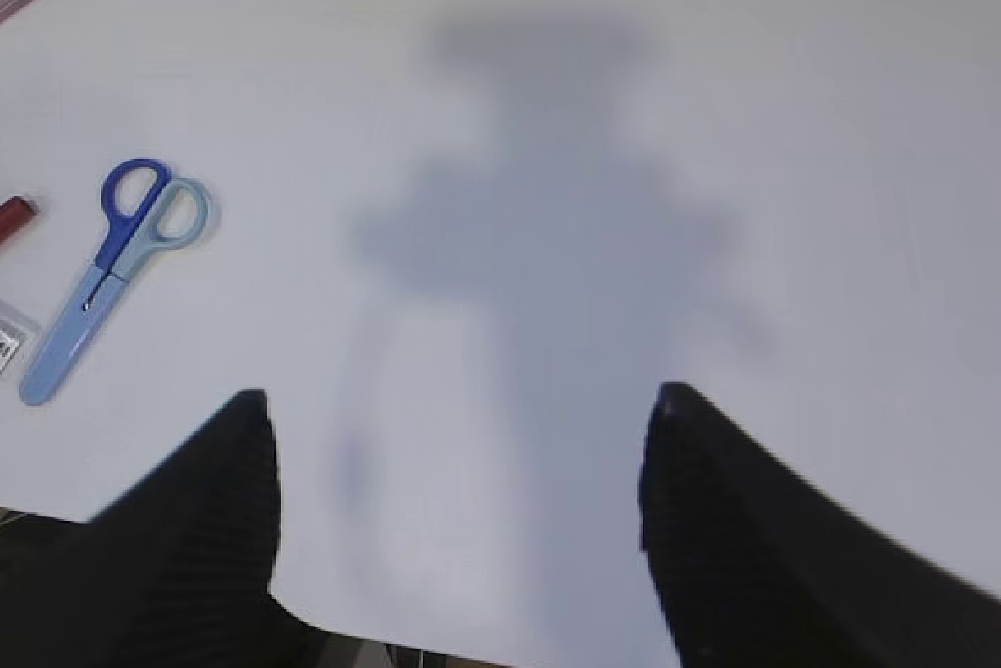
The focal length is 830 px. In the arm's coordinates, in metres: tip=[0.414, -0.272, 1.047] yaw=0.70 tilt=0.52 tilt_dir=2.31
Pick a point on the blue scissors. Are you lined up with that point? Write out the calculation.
Blue scissors: at (134, 240)
Going straight down, the gripper lands at: (457, 341)
Offset right in the picture ≈ -0.148 m
Offset up in the picture ≈ 0.049 m
Picture right, in the arm's axes = (cos(yaw), sin(yaw)) = (cos(0.70), sin(0.70)) = (0.765, 0.644)
Picture up, in the arm's axes = (-sin(yaw), cos(yaw)) = (-0.644, 0.765)
Move = offset right * picture right + offset up * picture up = -0.148 * (0.765, 0.644) + 0.049 * (-0.644, 0.765) = (-0.145, -0.058) m
Target = tip + move = (0.414, -0.272) + (-0.145, -0.058) = (0.269, -0.330) m
Length of the move = sqrt((-0.145)^2 + (-0.058)^2) = 0.156 m
Lined up (within 0.02 m)? 0.156 >= 0.02, so no
